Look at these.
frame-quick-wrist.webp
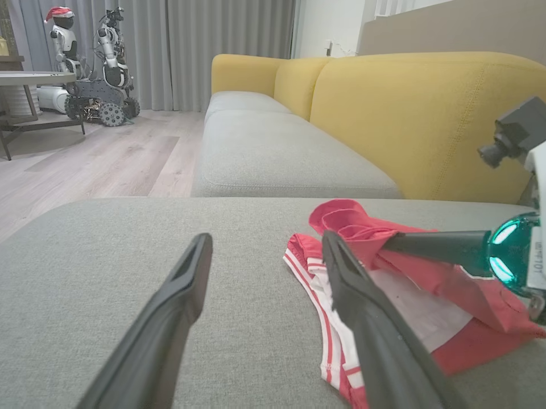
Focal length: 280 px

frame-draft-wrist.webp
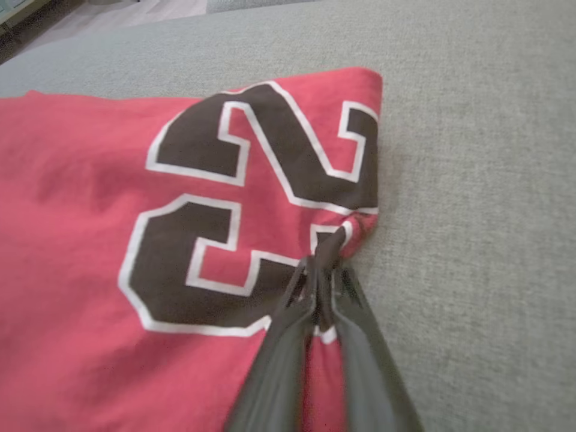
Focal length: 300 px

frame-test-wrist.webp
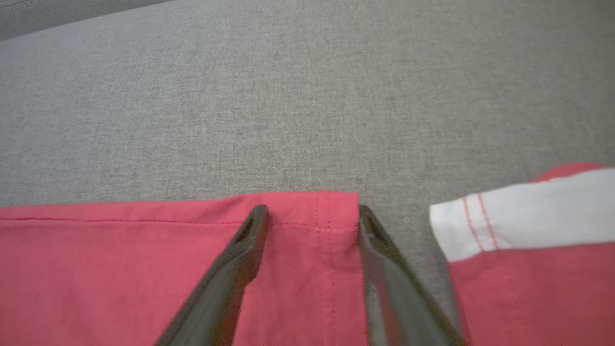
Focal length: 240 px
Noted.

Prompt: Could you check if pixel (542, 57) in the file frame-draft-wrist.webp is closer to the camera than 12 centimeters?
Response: nope

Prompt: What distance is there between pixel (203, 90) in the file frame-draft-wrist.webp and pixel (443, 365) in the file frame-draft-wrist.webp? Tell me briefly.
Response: roughly 21.7 centimeters

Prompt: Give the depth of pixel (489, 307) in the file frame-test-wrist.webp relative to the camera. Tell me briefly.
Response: It's 8.4 centimeters away.

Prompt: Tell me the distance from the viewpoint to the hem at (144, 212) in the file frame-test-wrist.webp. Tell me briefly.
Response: About 11.5 centimeters.

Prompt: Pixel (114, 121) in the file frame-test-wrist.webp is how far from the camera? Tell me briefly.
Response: Roughly 13.7 centimeters.

